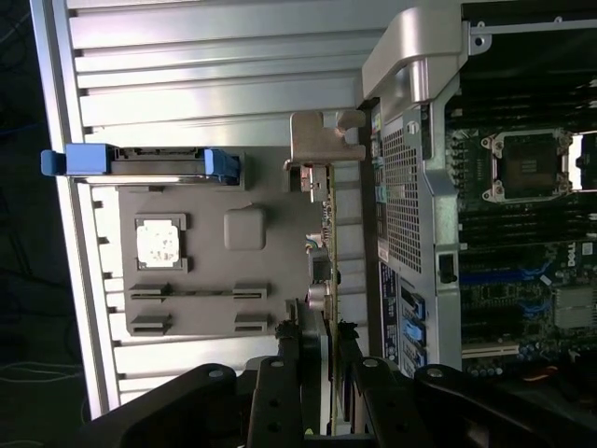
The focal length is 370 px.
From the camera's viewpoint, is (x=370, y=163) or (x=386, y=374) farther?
(x=370, y=163)

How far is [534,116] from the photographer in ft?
1.248

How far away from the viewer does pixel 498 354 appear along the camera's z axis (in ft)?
1.297

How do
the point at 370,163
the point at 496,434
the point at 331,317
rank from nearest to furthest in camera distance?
the point at 496,434 < the point at 331,317 < the point at 370,163

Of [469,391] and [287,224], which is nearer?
[469,391]

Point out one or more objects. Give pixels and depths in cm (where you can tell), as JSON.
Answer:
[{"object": "case wall", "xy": [409, 186], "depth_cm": 28.0}, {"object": "gpu", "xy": [326, 244]}]

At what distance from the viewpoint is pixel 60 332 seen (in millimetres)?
1255

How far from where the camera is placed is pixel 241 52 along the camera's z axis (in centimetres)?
38.6

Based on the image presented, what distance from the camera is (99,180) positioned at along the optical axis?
0.830 ft

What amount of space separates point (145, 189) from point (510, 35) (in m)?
0.323

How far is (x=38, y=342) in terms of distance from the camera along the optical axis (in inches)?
49.75

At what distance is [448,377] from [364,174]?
0.998 ft

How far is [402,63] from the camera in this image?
242 millimetres

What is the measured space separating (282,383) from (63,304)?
1401 millimetres

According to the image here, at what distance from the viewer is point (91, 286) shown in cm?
41.0

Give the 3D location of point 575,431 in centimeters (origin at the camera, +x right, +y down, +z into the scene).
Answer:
(5.8, 4.2, 7.5)

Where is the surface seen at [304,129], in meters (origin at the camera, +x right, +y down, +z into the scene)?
(0.003, -0.036, 0.134)

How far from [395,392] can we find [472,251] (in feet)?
1.143
